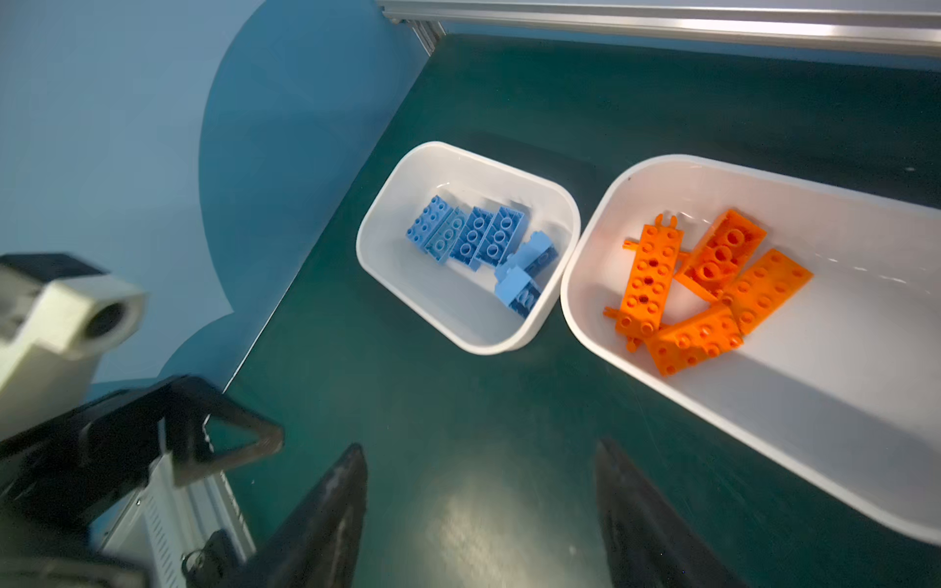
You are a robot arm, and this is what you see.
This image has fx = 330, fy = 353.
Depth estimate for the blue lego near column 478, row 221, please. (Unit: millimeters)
Maybe 379mm.
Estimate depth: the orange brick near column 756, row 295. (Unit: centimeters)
It's roughly 25.4cm from the lens.
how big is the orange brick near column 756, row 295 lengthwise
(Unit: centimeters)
Around 5.9cm, longest side.
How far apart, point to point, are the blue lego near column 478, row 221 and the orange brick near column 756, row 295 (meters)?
Approximately 0.256m.
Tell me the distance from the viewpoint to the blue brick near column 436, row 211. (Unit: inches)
I'd estimate 16.2in.
